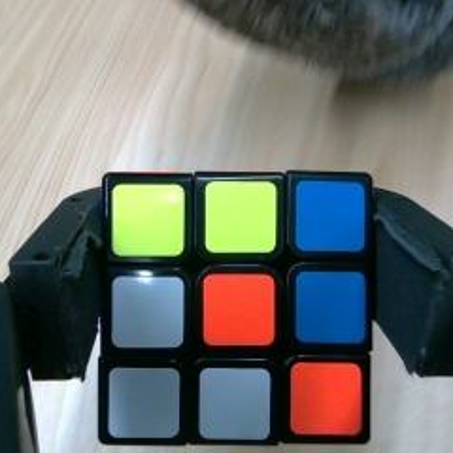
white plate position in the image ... not found
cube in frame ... true
